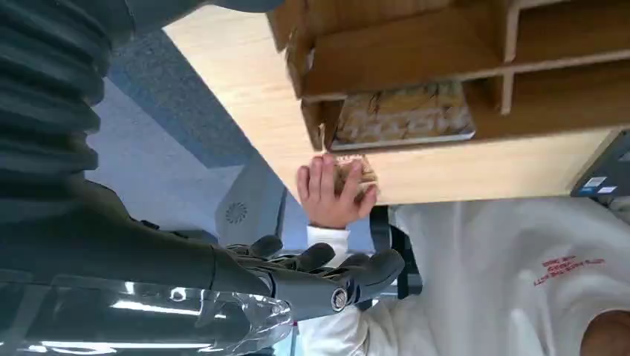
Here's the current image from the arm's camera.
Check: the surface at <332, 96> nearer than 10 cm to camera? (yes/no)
no
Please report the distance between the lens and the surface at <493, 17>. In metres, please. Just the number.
0.156
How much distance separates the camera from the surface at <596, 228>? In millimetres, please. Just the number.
596
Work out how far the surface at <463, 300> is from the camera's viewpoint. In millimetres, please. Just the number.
606
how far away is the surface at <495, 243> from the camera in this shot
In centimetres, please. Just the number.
64.1
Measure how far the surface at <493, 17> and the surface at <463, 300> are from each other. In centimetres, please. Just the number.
58.0
